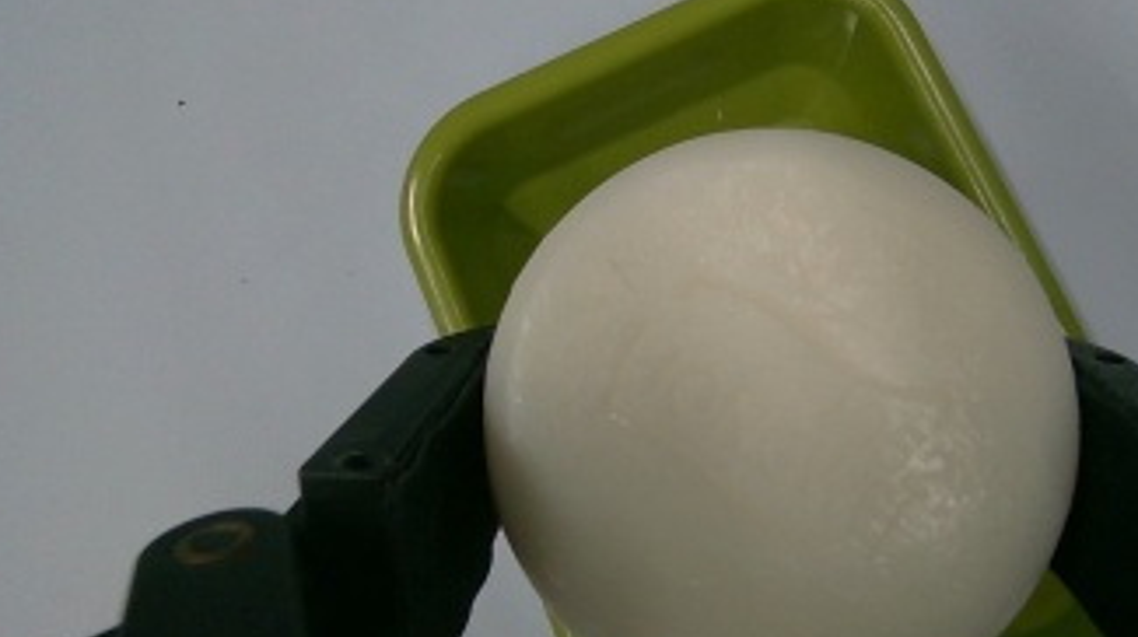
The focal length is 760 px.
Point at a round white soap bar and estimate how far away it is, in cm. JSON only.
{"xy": [782, 407], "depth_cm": 7.1}
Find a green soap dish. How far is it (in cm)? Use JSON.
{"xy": [793, 47], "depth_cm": 13.7}
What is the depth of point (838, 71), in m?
0.14
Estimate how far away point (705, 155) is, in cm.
7.8
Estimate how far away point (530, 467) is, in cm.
7.5
